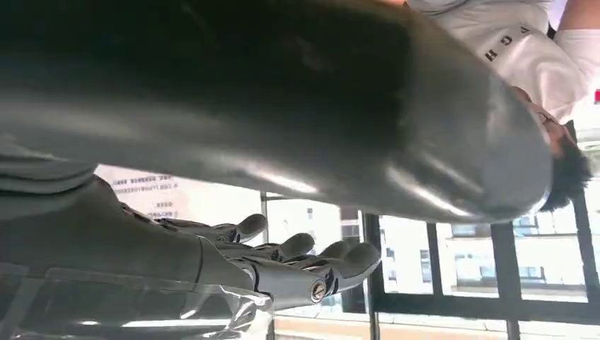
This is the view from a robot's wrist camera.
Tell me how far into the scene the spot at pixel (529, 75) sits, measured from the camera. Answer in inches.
From where the picture was taken, the spot at pixel (529, 75) is about 27.1 in away.

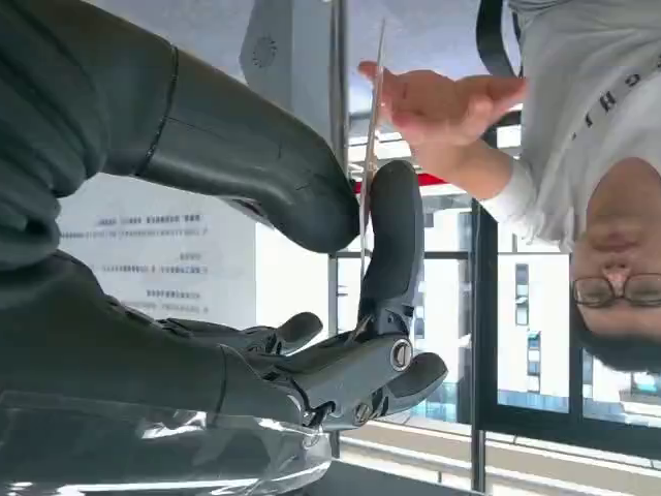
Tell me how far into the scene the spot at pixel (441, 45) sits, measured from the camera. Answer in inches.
From where the picture was taken, the spot at pixel (441, 45) is about 93.3 in away.

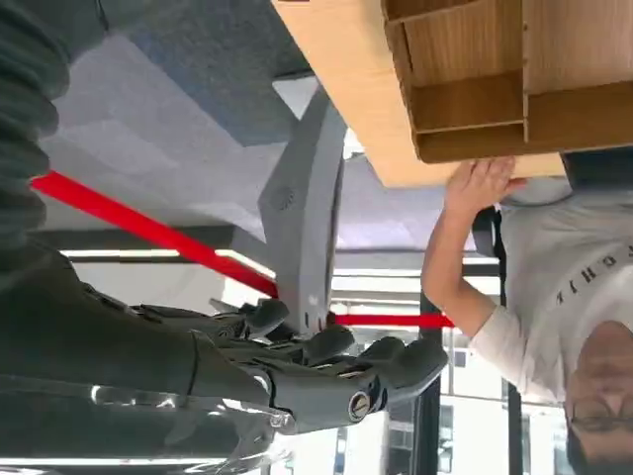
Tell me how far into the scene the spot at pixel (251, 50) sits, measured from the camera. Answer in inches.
From where the picture was taken, the spot at pixel (251, 50) is about 63.6 in away.

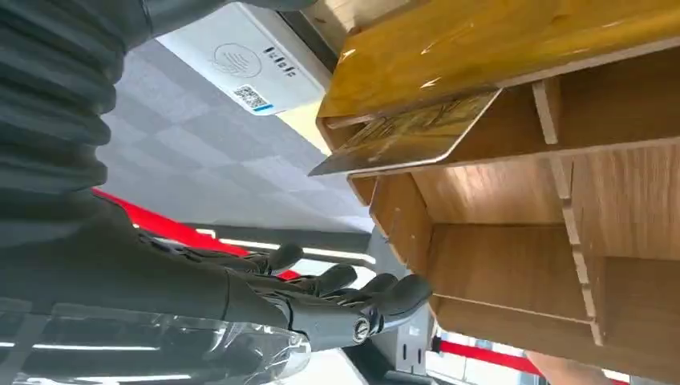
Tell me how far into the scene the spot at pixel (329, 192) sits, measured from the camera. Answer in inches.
From where the picture was taken, the spot at pixel (329, 192) is about 107.1 in away.

